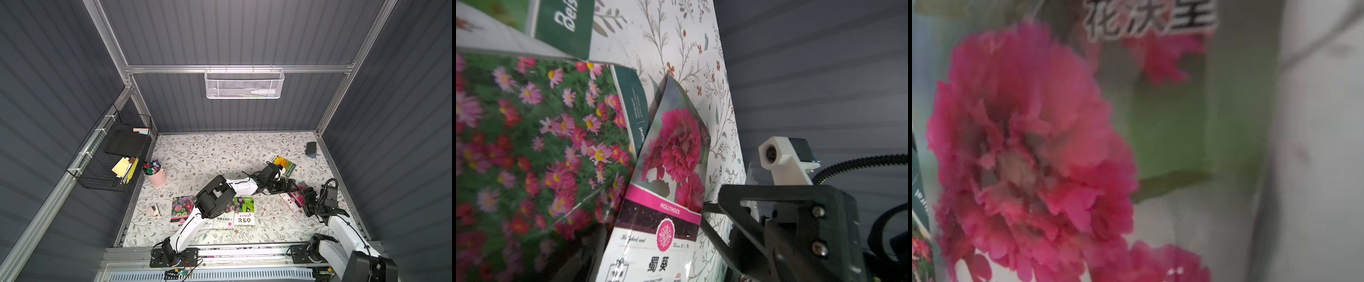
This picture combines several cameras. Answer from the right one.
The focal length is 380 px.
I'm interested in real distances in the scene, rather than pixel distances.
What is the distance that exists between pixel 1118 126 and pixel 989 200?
47 mm

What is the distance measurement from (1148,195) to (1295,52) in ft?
0.12

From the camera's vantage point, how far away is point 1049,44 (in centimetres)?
9.5

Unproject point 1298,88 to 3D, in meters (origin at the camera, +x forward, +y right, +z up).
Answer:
(0.080, 0.027, 0.008)

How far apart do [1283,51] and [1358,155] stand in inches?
0.83

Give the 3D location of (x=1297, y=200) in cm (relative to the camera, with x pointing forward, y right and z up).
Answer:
(8.3, 2.9, -1.1)

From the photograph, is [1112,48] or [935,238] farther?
[935,238]

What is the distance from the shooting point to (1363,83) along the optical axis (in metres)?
0.08

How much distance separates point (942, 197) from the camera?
0.386 ft

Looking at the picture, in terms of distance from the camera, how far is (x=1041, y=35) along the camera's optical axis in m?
0.10

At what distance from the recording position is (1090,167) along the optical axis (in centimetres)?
9.3

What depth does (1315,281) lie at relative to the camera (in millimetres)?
84

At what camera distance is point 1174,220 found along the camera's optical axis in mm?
88

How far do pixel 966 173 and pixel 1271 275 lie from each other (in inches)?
3.34

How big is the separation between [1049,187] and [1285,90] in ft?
0.18

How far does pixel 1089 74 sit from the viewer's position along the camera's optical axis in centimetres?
9.1

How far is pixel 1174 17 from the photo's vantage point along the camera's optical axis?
0.09m

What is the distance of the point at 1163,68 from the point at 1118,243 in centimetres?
3.9

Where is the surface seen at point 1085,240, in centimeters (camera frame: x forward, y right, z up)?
(9.6, -1.4, -2.4)

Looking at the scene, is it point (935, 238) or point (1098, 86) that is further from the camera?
point (935, 238)

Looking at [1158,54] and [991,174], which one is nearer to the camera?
[1158,54]
